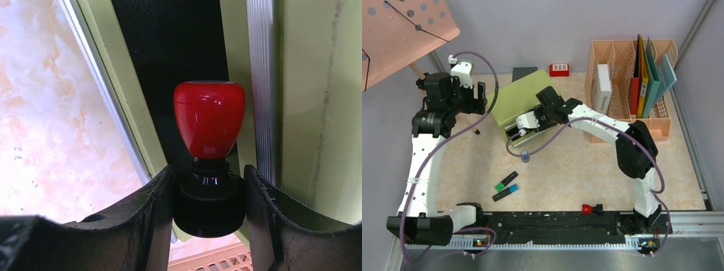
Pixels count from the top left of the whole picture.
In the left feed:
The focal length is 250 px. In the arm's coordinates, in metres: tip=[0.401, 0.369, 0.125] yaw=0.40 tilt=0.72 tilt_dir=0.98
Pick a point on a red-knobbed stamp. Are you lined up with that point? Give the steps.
Red-knobbed stamp: at (209, 118)
Where the gripper would land if it went straight down: (190, 153)
Gap right in the image ~ -0.011 m (measured in the arm's xy plane; from this camera angle, the point appears right of the landing spot)
Gap up in the image ~ 0.043 m
Image right, in the arm's axes = (cos(yaw), sin(yaw)) = (cos(0.40), sin(0.40)) = (0.921, 0.389)
Image up, in the arm's axes = (-sin(yaw), cos(yaw)) = (-0.389, 0.921)
Move = gap right * image right + gap up * image up = -0.011 * (0.921, 0.389) + 0.043 * (-0.389, 0.921) = (-0.027, 0.035) m
New position = tip + move = (0.401, 0.369) + (-0.027, 0.035) = (0.374, 0.404) m
Length of the move = sqrt((-0.027)**2 + 0.035**2) = 0.044 m
Lined up (within 0.02 m)? 0.044 >= 0.02, so no
